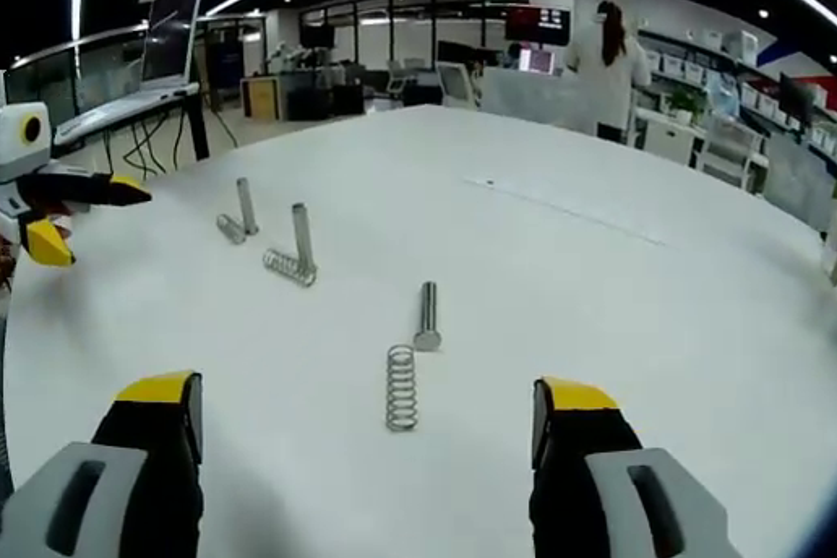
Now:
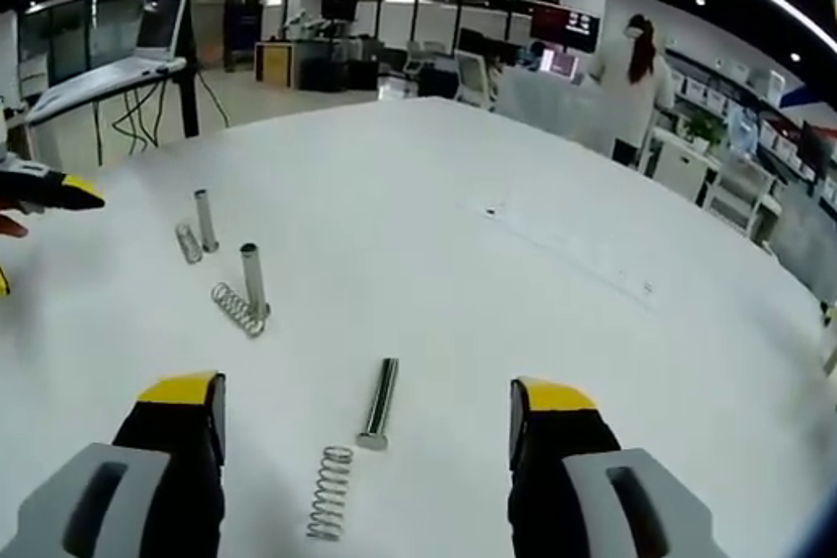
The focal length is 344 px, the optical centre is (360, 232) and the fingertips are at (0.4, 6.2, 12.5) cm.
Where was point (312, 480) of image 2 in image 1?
[382, 382]
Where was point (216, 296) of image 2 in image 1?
[267, 261]
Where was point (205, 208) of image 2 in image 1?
[246, 195]
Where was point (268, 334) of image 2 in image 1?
[319, 283]
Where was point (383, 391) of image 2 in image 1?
[429, 304]
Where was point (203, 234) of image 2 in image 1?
[245, 219]
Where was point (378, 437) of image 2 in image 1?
[433, 334]
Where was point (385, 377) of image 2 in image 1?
[429, 294]
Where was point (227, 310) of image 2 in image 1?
[279, 270]
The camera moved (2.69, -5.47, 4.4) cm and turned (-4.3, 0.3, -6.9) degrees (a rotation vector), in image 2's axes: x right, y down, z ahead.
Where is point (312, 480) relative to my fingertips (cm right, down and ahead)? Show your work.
In image 1: (382, 382)
Lens distortion: too large to triangulate
Estimated depth ≈ 14.3 cm
Right of the camera ≈ -2.5 cm
Down from the camera ≈ 12.9 cm
From the fingertips = (right, down, depth) − fingertips = (-2.5, 12.9, 14.3) − (0.4, 6.2, 12.5) = (-2.9, 6.7, 1.8) cm
Between the fingers? no
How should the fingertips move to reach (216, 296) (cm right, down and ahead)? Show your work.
In image 1: (267, 261)
Lens distortion: small
Corrected for the turn = (267, 261) rotated by (4.3, -0.3, 6.9) degrees = (264, 224)
Disparity in y = 224 − 296 = -72 px
Pixels from centre = 224 − 232 = -8 px
Depth = (focal length × move down − pixels from centre × move ahead) / disparity = (344 × (-5.47) − (-8) × 4.4) / (-72) = (-1881.68 − (-35.2)) / (-72) = -1846.48 / (-72) = 25.6 cm
Right of the camera ≈ -11.6 cm
Down from the camera ≈ 5.1 cm
From the fingertips = (right, down, depth) − fingertips = (-11.6, 5.1, 25.6) − (0.4, 6.2, 12.5) = (-12.0, -1.1, 13.1) cm
Between the fingers? no
